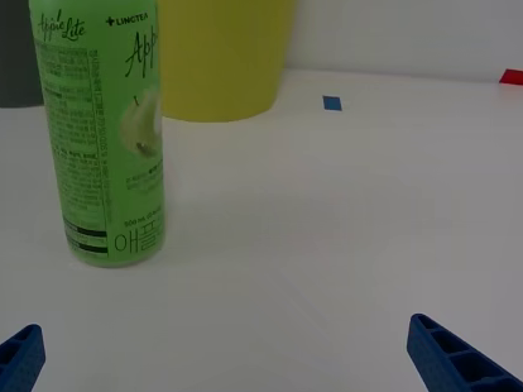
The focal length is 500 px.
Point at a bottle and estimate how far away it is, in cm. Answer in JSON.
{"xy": [95, 25], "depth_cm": 22.1}
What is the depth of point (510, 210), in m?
0.39
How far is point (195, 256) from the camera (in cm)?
32.0
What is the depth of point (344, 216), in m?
0.37
